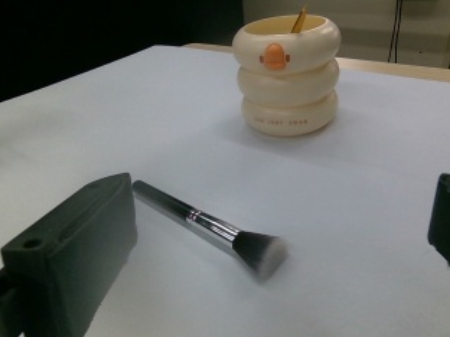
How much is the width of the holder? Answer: 3.8 inches
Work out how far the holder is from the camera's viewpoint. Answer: 10.8 inches
